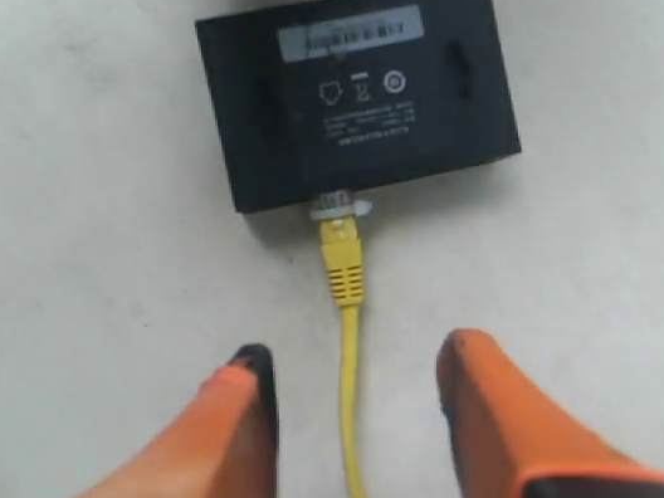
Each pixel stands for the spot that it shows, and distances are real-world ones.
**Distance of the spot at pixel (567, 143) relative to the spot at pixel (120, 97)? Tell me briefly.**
~140 mm

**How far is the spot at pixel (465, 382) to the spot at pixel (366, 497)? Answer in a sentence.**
The distance is about 111 mm.

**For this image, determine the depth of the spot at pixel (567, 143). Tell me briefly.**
Maybe 196 mm.

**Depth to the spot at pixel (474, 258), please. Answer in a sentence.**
That's 194 mm.

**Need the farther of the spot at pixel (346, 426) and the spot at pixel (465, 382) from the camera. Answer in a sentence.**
That's the spot at pixel (346, 426).

